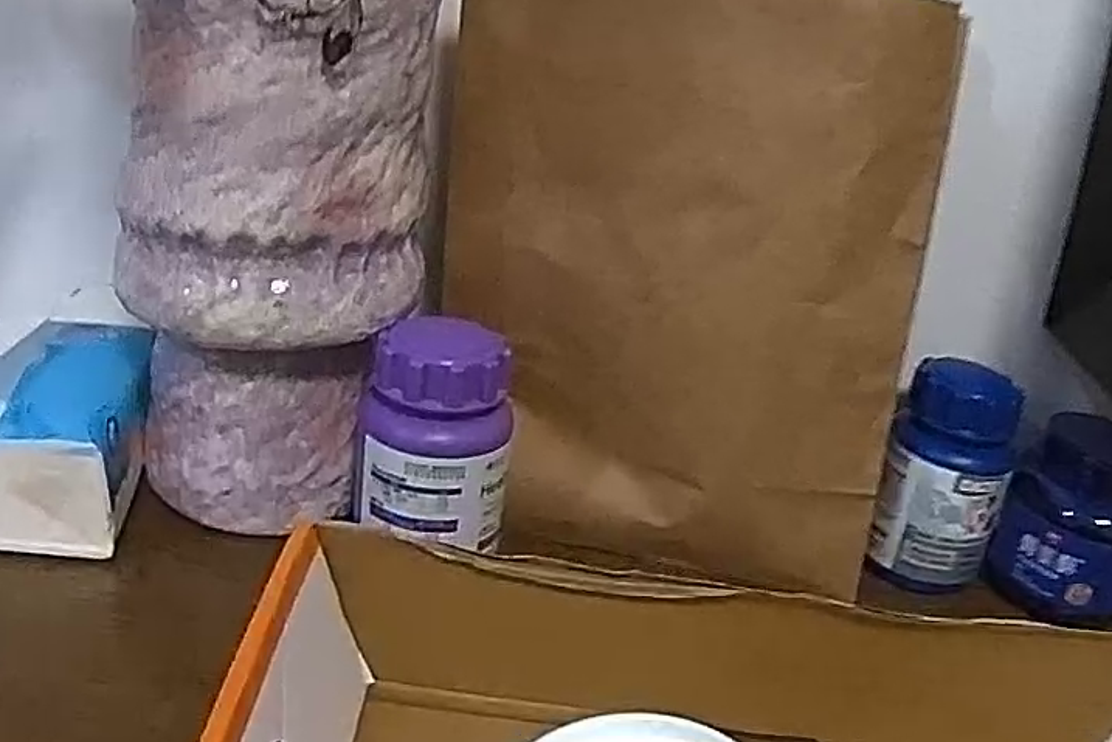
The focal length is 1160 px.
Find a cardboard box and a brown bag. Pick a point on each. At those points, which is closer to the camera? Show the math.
Cardboard box: at (382, 657), depth: about 39.7 cm
Brown bag: at (692, 159), depth: about 43.8 cm
Depths: 39.7 < 43.8
Answer: cardboard box
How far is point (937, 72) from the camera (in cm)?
43.0
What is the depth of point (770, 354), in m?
0.468
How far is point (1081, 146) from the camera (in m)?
0.496
